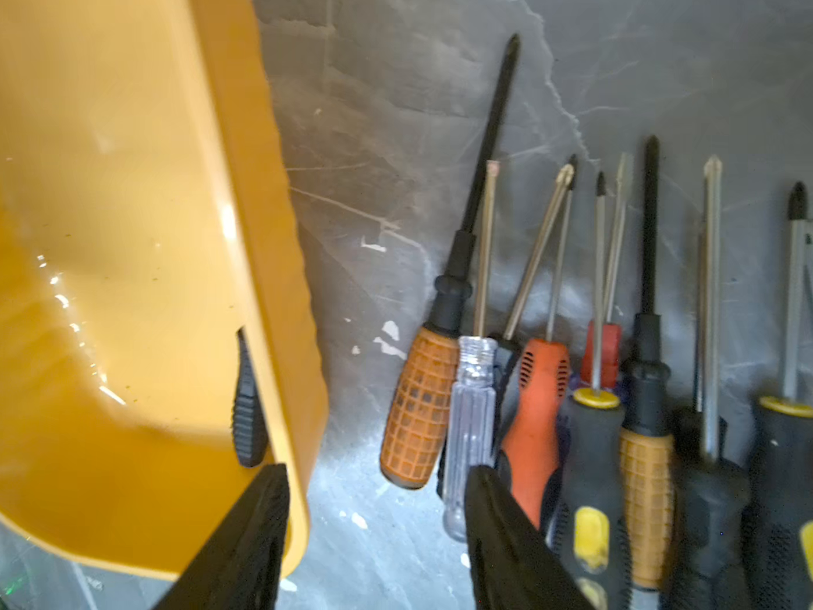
Input: How far ahead along the tool axis is the screwdriver @ 421,402 from the TCP? Answer in a sentence.
Output: The approach-axis offset between the TCP and the screwdriver @ 421,402 is 61 mm.
Input: Relative to the gripper, how far over to the left or right is the screwdriver @ 421,402? Answer in a sentence.
Output: With respect to the gripper tips, the lateral displacement of the screwdriver @ 421,402 is 22 mm to the right.
